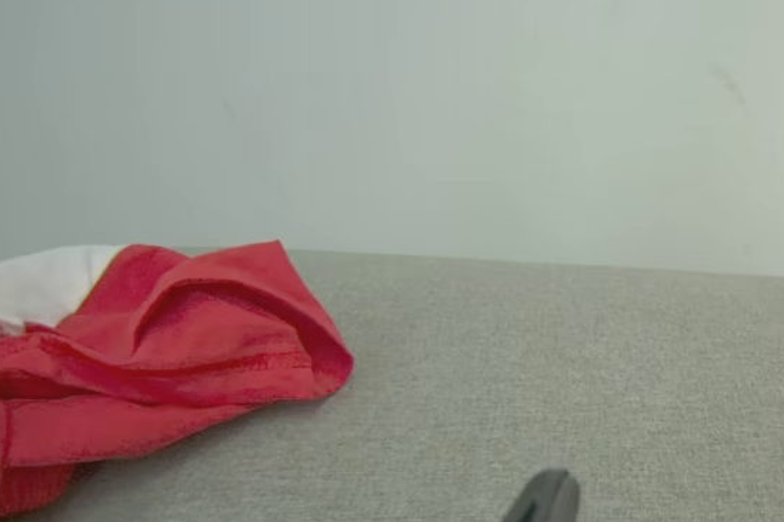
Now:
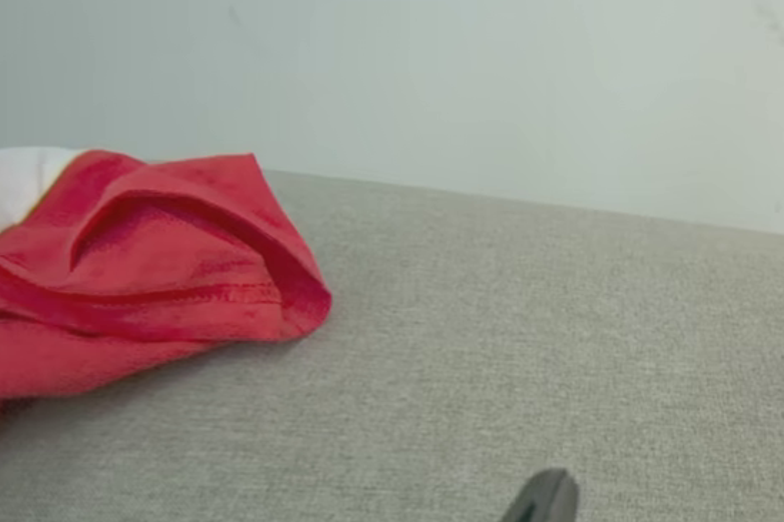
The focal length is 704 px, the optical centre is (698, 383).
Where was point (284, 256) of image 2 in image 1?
[312, 325]
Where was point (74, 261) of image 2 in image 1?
[137, 342]
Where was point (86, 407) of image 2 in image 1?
[148, 467]
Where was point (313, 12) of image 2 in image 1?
[305, 100]
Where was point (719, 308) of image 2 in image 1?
[694, 345]
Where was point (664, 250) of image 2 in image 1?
[643, 297]
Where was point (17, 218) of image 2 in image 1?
[73, 308]
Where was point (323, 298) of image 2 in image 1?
[346, 360]
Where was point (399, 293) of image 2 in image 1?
[409, 351]
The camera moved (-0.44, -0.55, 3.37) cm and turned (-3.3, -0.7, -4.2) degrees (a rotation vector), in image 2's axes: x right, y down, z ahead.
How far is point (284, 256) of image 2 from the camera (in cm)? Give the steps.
Match in image 1: (312, 325)
Lens distortion: small
With the camera's turn undone = (312, 325) rotated by (3.3, 0.7, 4.2) degrees = (327, 257)
Disparity in x = 327 - 284 = 43 px
Pixels from centre = 327 - 698 = -371 px
Depth = (focal length · move right - pixels from centre · move ahead) / disparity = (704 · (-0.44) - (-371) · 3.37) / 43 = (-309.76 - (-1250.27)) / 43 = 940.51 / 43 = 21.9 cm
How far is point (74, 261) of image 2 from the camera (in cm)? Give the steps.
Match in image 1: (137, 342)
Lens distortion: too large to triangulate
Depth by eye ≈ 18.2 cm
